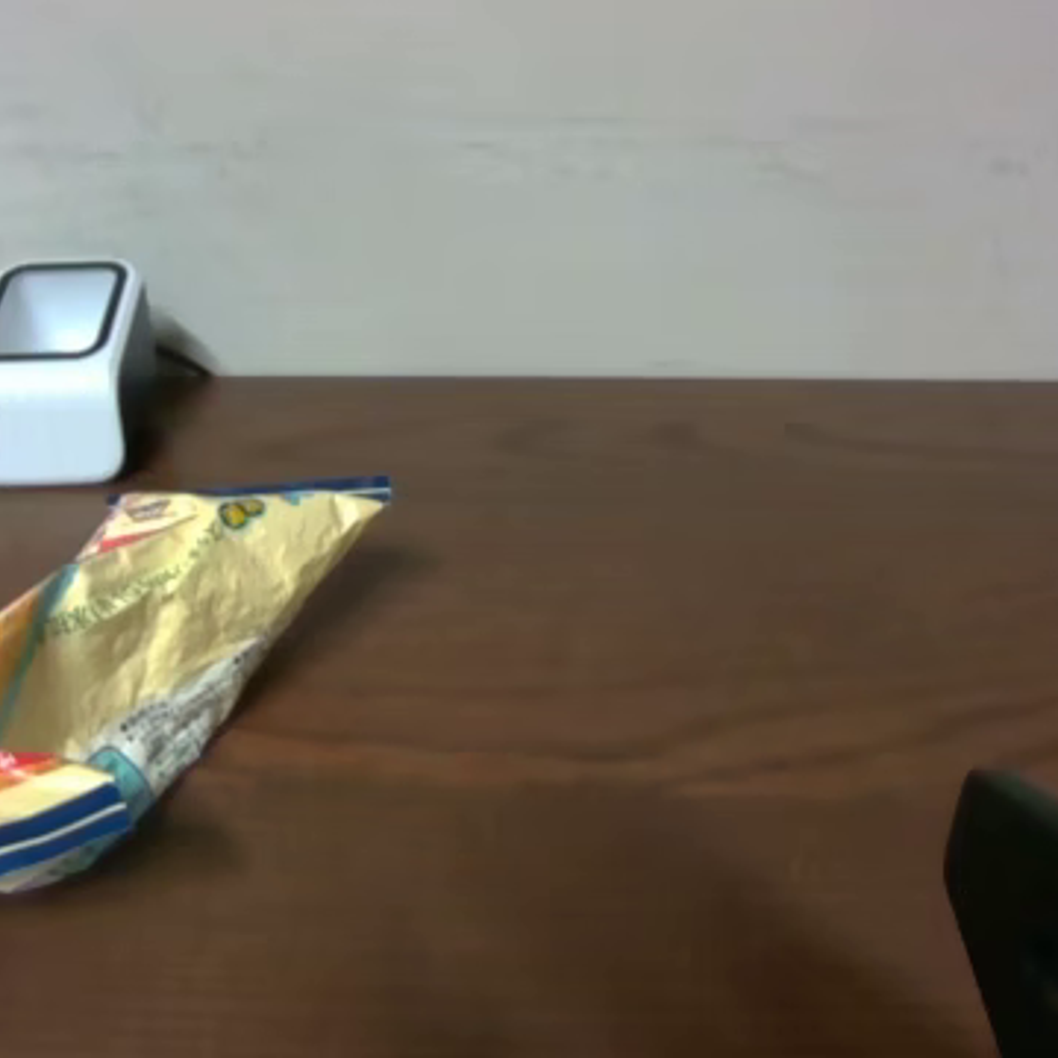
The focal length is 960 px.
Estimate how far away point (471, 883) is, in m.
0.28
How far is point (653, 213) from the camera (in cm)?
55.6
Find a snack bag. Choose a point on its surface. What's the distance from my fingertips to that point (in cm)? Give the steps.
Where the fingertips would meet: pixel (445, 875), depth ~ 9.5 cm
Snack bag: pixel (60, 718), depth ~ 31.4 cm
Ahead = object depth - fingertip depth = 31.4 - 9.5 = 21.9 cm
Right of the fingertips ~ -12.8 cm
Down from the fingertips ~ 2.9 cm
Distance = sqrt(ahead**2 + right**2 + down**2) = sqrt(21.9**2 + (-12.8)**2 + 2.9**2) = 25.5 cm
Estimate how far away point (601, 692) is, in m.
0.35
